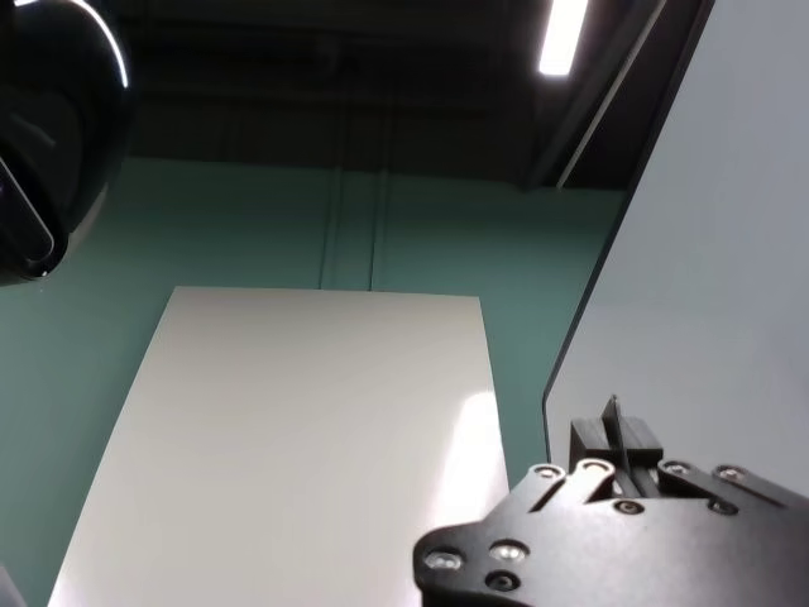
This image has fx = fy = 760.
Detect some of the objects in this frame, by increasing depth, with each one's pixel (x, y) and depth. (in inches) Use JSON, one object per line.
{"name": "glossy black device", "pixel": [66, 89], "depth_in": 16.8}
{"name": "gray panel", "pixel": [694, 316], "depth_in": 22.0}
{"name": "ceiling light", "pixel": [561, 38], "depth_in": 70.0}

